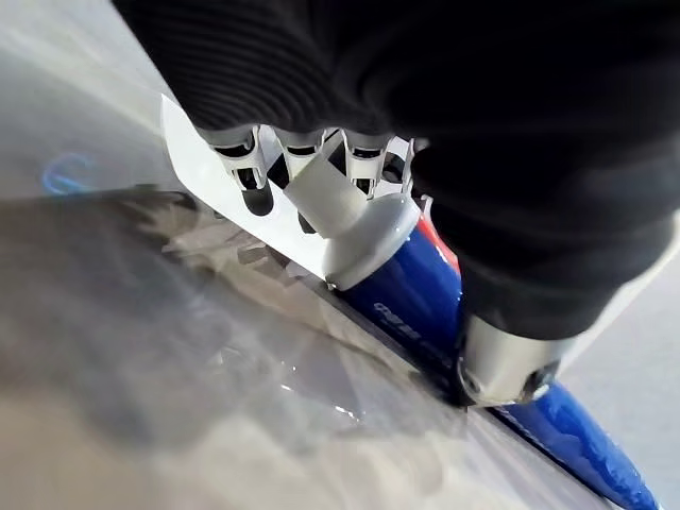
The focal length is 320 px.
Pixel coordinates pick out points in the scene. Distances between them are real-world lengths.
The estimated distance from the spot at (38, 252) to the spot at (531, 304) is 100 mm.
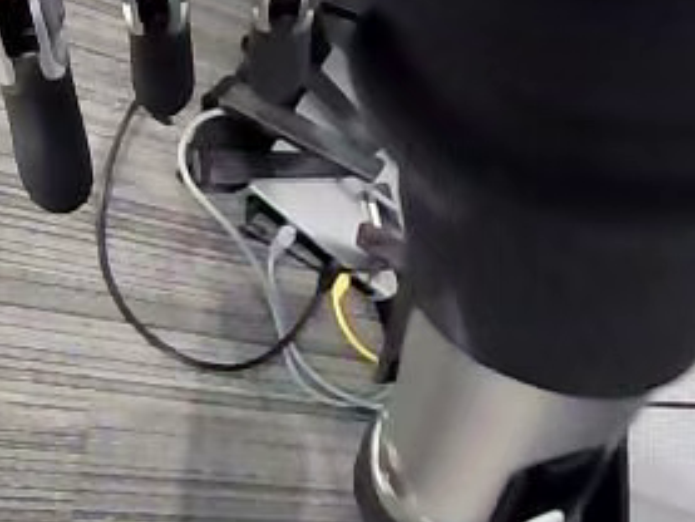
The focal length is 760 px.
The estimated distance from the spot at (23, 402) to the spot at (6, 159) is 191 mm.
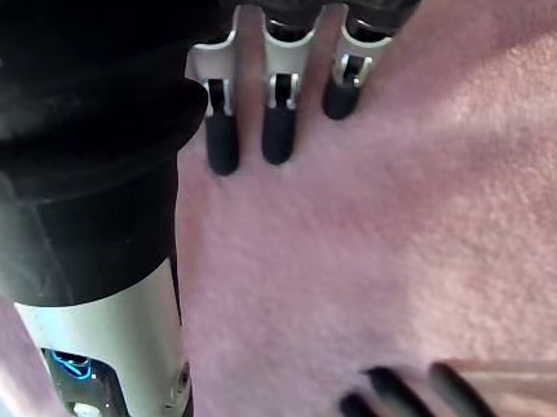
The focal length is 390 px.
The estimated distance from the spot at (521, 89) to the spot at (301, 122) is 84 mm.
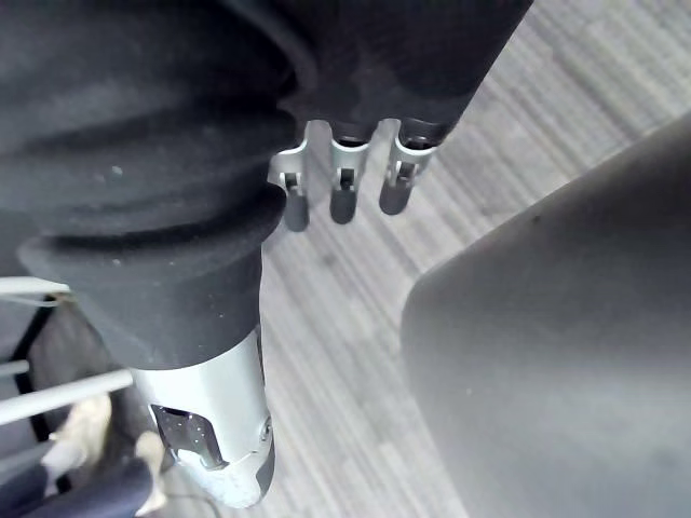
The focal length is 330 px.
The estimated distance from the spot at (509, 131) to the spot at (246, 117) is 649 mm.
